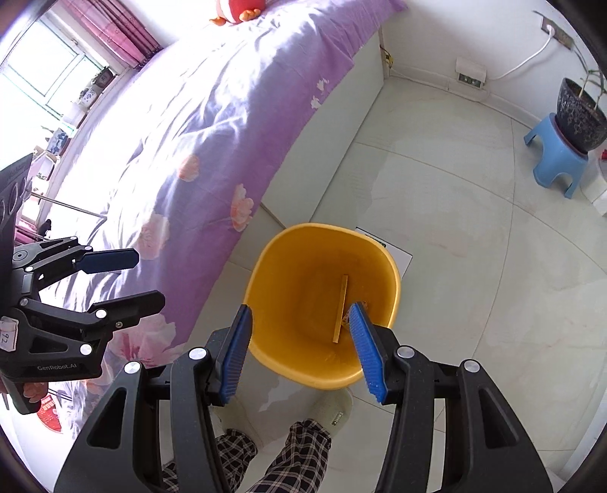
estimated depth of point (459, 242)	59.7 cm
real distance point (458, 192) to point (213, 115)	73.9 cm
camera-to-point (437, 179) distance	67.0 cm
